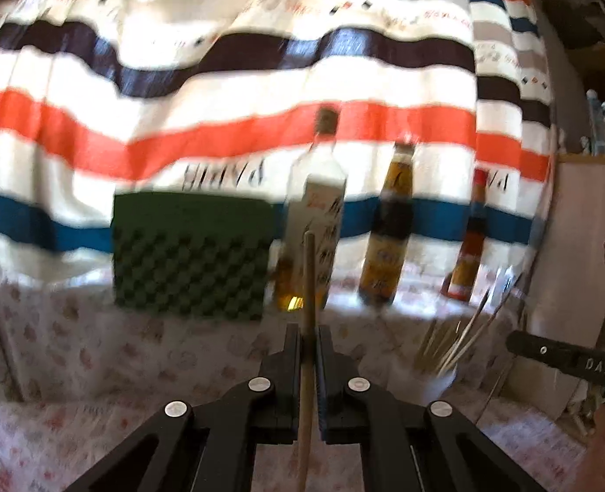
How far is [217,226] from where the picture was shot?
252 mm

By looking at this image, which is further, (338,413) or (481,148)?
(481,148)

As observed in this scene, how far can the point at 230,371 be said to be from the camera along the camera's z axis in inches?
11.89

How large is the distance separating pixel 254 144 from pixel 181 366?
0.310 m

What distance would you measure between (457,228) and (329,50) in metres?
0.314

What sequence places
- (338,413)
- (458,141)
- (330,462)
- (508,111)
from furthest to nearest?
(508,111)
(458,141)
(330,462)
(338,413)

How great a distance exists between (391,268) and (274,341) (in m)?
0.191

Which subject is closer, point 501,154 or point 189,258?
point 189,258

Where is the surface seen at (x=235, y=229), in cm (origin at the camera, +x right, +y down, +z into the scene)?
(-6.5, -1.7, 25.6)

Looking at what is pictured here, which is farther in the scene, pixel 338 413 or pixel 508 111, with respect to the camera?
pixel 508 111

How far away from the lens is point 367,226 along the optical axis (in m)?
0.390

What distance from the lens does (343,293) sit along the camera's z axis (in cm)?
41.0

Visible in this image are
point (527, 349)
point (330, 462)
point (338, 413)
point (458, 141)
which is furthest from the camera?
point (458, 141)

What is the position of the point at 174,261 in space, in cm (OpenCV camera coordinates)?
(-12.9, 1.4, 24.9)

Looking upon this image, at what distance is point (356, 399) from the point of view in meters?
0.067

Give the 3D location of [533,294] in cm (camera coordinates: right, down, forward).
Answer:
(47.1, 8.9, 39.0)

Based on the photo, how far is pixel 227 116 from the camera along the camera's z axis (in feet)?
1.041

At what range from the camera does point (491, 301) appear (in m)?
0.430

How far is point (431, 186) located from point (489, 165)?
183 millimetres

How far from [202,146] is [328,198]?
0.607ft

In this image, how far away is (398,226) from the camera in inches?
14.39

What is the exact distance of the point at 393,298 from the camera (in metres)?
0.398

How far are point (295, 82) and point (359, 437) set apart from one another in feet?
1.288
